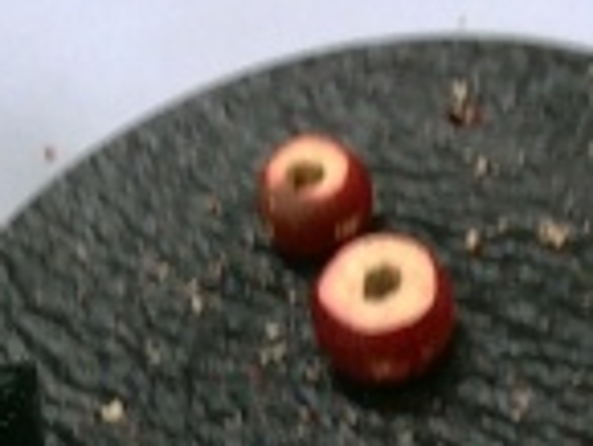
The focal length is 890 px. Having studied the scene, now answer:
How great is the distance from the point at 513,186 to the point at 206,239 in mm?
81

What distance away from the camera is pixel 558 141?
0.742 feet

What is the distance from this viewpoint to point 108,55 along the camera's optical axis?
1.137 feet

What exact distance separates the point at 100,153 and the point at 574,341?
5.66 inches

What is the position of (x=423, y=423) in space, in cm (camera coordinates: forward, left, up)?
(18.2, -2.7, -4.2)

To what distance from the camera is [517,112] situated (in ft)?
0.775

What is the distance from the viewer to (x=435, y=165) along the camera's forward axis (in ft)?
0.771

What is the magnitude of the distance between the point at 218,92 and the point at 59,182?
5.3cm

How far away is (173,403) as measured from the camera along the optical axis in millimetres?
202

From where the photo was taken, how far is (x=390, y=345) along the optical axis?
0.180 meters

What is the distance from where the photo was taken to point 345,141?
0.819 ft

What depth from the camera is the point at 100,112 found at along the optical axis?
12.56 inches

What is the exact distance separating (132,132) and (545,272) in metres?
0.126

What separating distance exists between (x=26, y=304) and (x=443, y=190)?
11.0cm

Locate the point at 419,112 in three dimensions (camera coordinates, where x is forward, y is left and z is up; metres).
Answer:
(0.247, -0.034, 0.030)

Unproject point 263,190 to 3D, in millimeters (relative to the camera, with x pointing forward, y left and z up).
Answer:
(224, 8, 8)

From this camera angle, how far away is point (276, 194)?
0.724 feet
